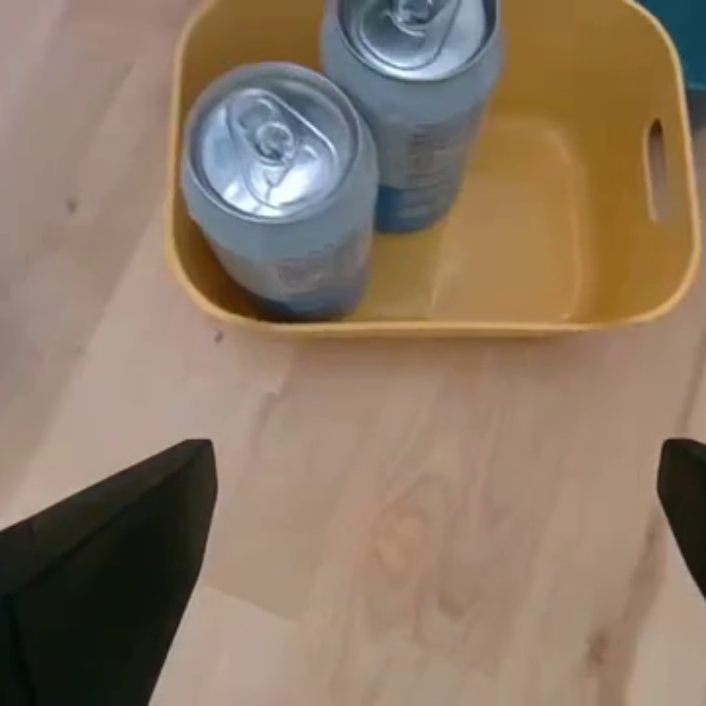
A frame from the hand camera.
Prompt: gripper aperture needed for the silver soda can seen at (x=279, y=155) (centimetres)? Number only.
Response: 6

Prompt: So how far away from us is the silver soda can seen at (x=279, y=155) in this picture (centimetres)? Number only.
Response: 19

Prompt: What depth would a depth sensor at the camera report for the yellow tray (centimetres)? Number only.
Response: 33

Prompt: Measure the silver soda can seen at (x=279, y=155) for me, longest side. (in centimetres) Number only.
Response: 9

